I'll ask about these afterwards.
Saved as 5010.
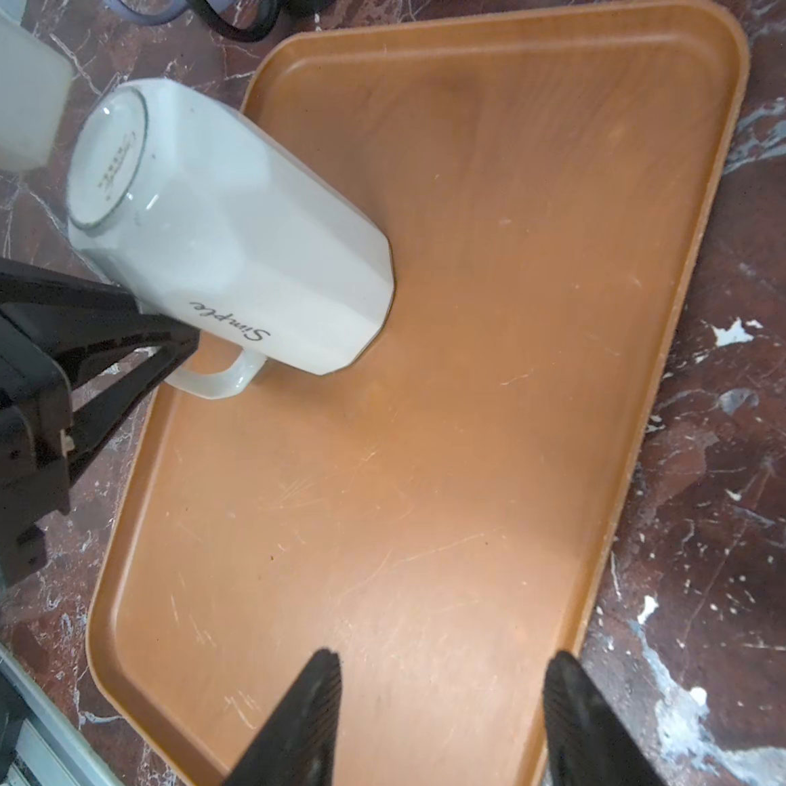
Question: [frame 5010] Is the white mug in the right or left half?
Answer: left

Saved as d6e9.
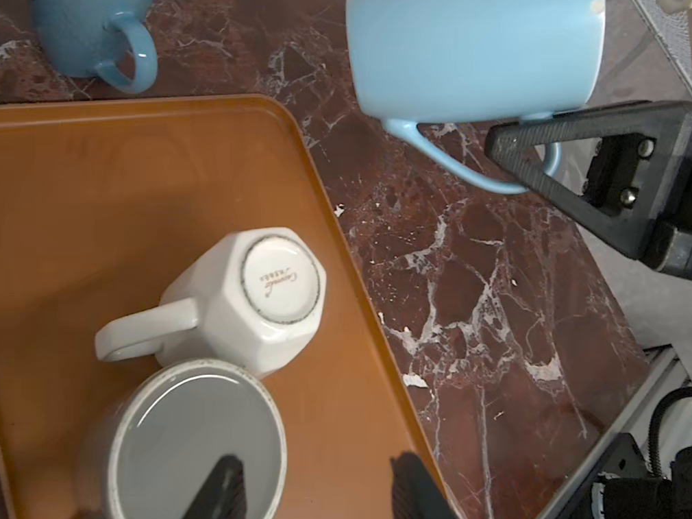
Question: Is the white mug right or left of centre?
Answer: left

